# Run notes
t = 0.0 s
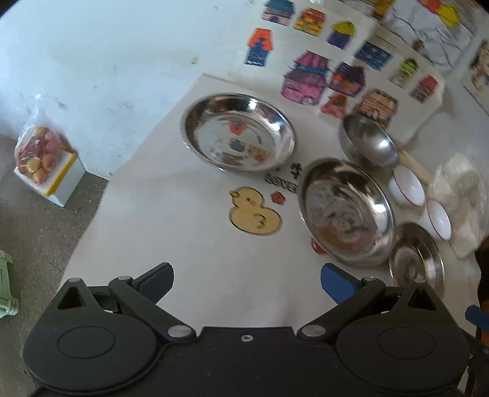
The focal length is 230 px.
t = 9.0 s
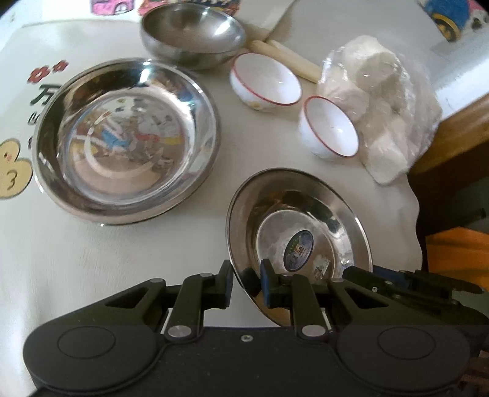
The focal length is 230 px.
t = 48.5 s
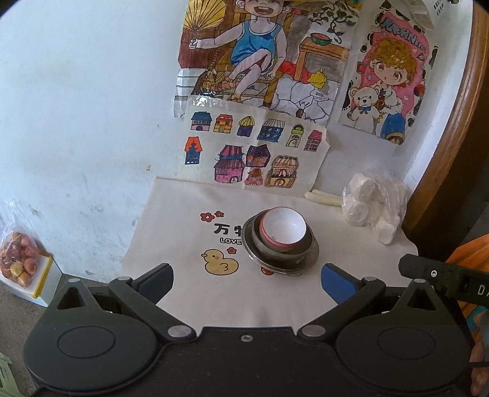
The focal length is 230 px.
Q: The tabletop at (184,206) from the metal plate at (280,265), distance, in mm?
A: 260 mm
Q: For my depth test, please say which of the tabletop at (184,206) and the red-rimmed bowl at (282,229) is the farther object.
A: The tabletop
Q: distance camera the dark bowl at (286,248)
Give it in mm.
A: 406 mm
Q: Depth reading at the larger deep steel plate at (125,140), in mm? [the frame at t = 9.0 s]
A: 172 mm
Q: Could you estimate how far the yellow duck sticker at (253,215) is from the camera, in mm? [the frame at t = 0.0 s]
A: 280 mm
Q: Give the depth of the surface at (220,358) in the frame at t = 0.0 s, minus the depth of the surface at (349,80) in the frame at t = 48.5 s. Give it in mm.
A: -397 mm
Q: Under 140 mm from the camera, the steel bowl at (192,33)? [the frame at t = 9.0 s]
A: No
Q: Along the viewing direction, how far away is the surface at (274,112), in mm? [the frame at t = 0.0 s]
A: 339 mm
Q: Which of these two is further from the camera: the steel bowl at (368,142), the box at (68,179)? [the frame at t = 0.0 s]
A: The box
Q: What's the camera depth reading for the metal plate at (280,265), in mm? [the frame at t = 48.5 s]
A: 409 mm
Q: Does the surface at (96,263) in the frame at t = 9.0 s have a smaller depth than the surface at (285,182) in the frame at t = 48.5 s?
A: Yes
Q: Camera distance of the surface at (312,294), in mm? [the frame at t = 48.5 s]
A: 403 mm
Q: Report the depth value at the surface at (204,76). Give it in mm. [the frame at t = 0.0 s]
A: 396 mm
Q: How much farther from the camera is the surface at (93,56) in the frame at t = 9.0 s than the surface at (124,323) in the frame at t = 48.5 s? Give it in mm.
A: 123 mm
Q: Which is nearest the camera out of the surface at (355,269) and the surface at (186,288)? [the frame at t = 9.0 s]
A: The surface at (186,288)
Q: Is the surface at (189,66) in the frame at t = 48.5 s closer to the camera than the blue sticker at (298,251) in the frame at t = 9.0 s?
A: No
